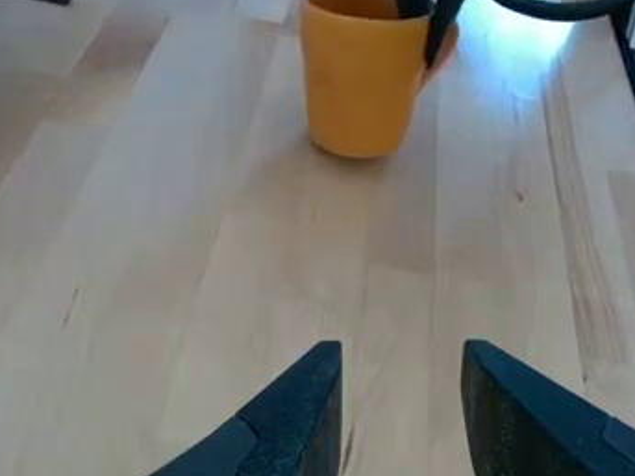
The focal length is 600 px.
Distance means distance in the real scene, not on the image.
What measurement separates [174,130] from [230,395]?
210 mm

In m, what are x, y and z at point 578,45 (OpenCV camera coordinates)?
(0.267, -0.197, 0.605)

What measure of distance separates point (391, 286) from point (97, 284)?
17.8 cm

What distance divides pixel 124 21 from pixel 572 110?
399 millimetres

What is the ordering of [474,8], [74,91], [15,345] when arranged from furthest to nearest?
[474,8]
[74,91]
[15,345]

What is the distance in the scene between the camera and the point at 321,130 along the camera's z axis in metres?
0.428

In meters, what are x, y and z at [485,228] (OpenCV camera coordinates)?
(0.121, -0.006, 0.425)

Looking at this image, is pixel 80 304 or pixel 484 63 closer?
pixel 80 304

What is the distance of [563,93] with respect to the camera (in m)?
0.548

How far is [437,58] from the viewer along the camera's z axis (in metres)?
0.405

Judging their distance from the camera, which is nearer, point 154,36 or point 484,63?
point 154,36

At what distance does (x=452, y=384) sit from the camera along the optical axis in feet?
1.128

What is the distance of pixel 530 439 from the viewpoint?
7.3cm

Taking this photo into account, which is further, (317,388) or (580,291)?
(580,291)

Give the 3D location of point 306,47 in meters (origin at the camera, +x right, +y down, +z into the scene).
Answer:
(-0.007, -0.124, 0.396)

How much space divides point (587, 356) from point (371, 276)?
146 millimetres

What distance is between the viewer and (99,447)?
296mm

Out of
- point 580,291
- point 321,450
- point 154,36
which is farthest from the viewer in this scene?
point 154,36

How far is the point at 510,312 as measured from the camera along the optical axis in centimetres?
38.3

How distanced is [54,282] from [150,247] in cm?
5.8

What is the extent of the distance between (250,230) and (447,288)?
13.3 cm

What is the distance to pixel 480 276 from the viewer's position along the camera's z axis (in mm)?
397

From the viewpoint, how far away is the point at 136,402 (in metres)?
0.312
